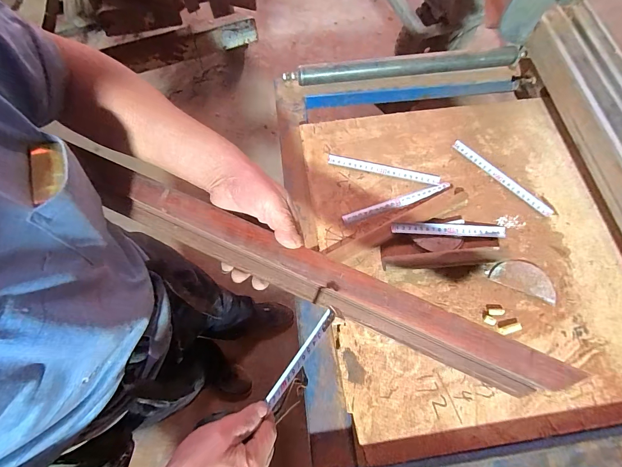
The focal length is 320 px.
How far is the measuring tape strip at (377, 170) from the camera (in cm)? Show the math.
Edge pixels: (327, 158), (440, 182)
True size ≈ 20.6 cm
Size in pixels = √((440 − 327)² + (182 − 158)²) = 116 px
Distance = focal length × true size / size in pixels = 320 × 20.6 / 116 = 56.8 cm
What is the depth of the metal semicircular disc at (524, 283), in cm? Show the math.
Edge pixels: (484, 271), (556, 299)
True size ≈ 12.0 cm
Size in pixels = √((556 − 484)² + (299 − 271)²) = 77 px
Distance = focal length × true size / size in pixels = 320 × 12.0 / 77 = 49.9 cm
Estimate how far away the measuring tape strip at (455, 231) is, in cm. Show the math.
Edge pixels: (391, 227), (506, 232)
True size ≈ 18.7 cm
Size in pixels = √((506 − 391)² + (232 − 227)²) = 115 px
Distance = focal length × true size / size in pixels = 320 × 18.7 / 115 = 52.0 cm
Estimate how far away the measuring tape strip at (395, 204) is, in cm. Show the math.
Edge pixels: (342, 221), (450, 185)
True size ≈ 19.4 cm
Size in pixels = √((450 − 342)² + (221 − 185)²) = 114 px
Distance = focal length × true size / size in pixels = 320 × 19.4 / 114 = 54.5 cm
